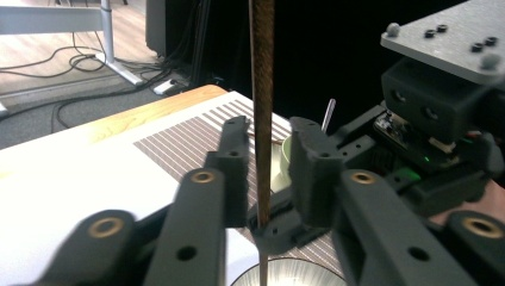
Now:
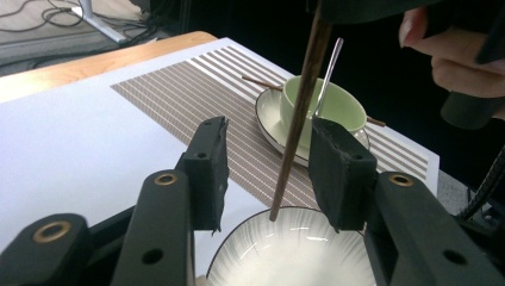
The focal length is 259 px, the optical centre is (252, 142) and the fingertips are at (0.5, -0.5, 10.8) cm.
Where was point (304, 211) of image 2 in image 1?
[298, 263]
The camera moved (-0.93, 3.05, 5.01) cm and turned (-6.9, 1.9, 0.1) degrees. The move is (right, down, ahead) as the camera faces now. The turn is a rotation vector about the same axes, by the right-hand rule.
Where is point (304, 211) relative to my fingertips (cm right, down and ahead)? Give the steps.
Same point in image 1: (298, 263)
Lens distortion: small
Without the rotation = (298, 263) rotated by (6.9, -1.9, -0.1) degrees = (287, 226)
Disparity in x = 287 − 304 = -17 px
Pixels from centre = 287 − 252 = 35 px
Depth = (focal length × move right − pixels from centre × move ahead) / disparity = (259 × (-0.93) − 35 × 5.01) / (-17) = (-240.87 − 175.35) / (-17) = -416.22 / (-17) = 24.5 cm
Right of the camera = (x − centre x) × depth / focal length = (304 − 252) × 24.5 / 259 = 4.9 cm
Down from the camera = (y − centre y) × depth / focal length = (211 − 142) × 24.5 / 259 = 6.5 cm
Offset = (right, down, depth) − fingertips = (4.9, 6.5, 24.5) − (0.5, -0.5, 10.8) = (4.4, 7.0, 13.7) cm
Between the fingers? no
